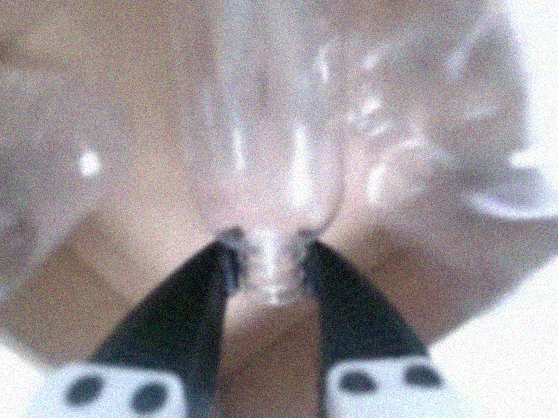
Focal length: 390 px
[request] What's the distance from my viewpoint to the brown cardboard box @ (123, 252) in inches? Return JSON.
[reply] {"value_in": 5.9}
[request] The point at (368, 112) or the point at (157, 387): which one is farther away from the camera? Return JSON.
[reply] {"value": "point at (368, 112)"}
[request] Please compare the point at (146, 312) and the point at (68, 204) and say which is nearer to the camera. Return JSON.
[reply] {"value": "point at (146, 312)"}
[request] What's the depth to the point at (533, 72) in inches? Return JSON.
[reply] {"value_in": 5.8}
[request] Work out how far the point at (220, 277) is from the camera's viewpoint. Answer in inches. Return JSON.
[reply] {"value_in": 4.5}
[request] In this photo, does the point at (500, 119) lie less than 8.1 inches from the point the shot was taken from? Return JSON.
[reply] {"value": true}
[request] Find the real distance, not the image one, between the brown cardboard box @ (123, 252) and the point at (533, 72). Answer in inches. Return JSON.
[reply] {"value_in": 6.6}
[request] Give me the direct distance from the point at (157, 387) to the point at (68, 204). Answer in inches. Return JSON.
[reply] {"value_in": 3.7}
